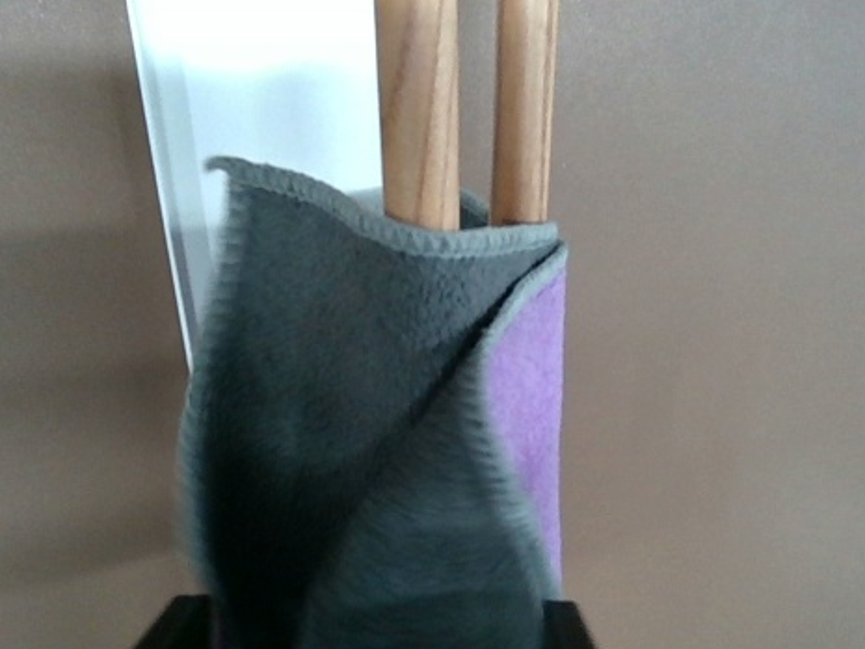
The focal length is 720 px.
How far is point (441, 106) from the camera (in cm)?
13.2
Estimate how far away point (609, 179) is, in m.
0.313
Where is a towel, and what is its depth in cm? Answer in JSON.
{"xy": [372, 419], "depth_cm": 15.5}
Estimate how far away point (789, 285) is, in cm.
38.8
